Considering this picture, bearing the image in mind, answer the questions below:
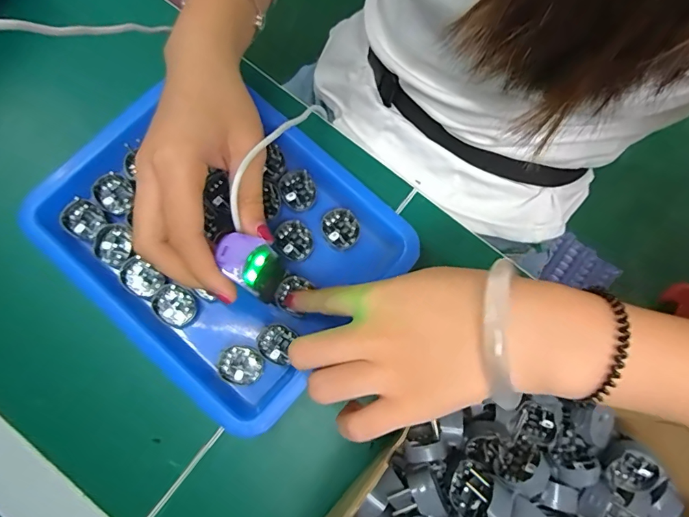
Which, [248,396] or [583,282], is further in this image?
[583,282]

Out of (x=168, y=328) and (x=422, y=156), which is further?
(x=422, y=156)

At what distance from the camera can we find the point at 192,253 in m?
0.22

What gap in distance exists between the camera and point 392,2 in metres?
0.31

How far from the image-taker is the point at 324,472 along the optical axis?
0.949ft

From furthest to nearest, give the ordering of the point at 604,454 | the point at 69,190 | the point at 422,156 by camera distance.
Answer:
the point at 422,156
the point at 69,190
the point at 604,454

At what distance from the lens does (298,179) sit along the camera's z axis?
31.4 centimetres

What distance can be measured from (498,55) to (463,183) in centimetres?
18.2

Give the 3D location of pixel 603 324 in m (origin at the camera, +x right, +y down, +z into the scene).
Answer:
(0.107, 0.027, 0.181)

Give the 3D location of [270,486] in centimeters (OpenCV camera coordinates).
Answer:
(-4.8, 14.8, 28.4)

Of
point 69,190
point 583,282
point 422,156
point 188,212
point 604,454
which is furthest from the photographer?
point 583,282

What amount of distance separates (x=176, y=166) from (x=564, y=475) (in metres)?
0.28

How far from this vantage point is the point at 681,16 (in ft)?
0.42

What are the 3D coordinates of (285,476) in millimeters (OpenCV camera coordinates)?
(-38, 143, 286)

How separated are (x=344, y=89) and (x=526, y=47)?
24.5cm

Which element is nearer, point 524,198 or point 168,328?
point 168,328

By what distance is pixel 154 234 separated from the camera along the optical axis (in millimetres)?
219

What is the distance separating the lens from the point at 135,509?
0.27m

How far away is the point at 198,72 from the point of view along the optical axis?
0.23 meters

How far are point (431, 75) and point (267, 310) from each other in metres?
0.19

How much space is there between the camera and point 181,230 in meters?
0.21

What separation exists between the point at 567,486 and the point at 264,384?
7.55 inches

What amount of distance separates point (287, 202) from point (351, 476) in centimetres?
18.9
